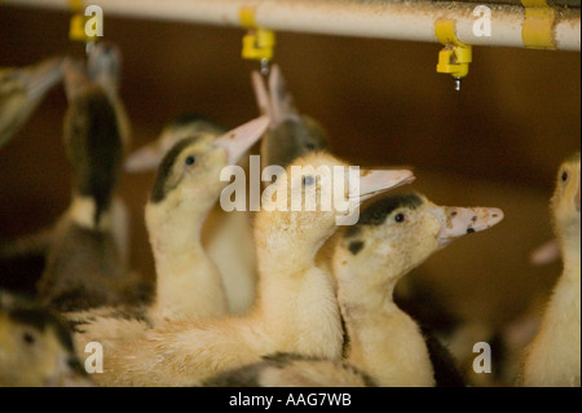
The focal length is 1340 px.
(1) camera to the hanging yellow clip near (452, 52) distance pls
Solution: About 1.4 m
